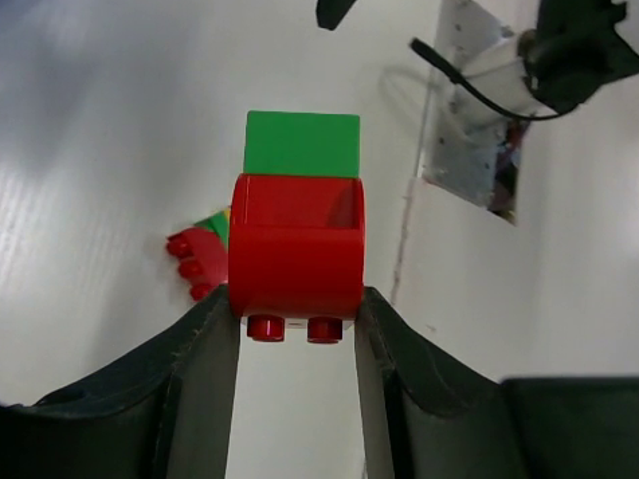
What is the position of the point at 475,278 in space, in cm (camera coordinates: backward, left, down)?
(-47.0, -14.0, 3.5)

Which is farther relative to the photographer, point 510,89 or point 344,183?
point 510,89

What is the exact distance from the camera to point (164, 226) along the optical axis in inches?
13.02

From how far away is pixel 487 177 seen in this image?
1.628 ft

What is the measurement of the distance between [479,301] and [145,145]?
310 millimetres

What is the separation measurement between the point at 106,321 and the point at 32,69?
152 mm

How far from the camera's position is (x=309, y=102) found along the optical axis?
1.315ft

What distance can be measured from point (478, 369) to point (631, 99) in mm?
443

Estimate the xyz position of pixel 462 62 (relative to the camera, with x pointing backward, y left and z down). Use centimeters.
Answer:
(-49.4, -13.5, -16.8)

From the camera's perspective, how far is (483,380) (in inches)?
3.21

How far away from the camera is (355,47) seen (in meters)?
0.432

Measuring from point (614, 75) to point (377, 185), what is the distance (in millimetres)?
185

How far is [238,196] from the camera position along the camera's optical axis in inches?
5.30

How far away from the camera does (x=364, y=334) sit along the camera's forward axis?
113mm

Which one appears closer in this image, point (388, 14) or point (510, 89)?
point (510, 89)

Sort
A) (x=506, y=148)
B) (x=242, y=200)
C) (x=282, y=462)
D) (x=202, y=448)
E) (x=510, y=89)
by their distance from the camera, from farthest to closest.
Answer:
(x=506, y=148) > (x=510, y=89) > (x=282, y=462) > (x=242, y=200) > (x=202, y=448)

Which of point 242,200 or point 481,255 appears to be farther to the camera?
point 481,255

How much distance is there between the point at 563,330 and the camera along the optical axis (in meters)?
0.529

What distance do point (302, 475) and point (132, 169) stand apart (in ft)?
0.765

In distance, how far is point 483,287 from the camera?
0.474 meters

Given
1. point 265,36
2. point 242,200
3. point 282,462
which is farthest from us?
point 265,36

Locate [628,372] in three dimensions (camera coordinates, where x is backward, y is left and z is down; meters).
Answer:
(-0.585, -0.346, 0.149)

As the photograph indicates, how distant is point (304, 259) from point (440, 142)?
0.371m
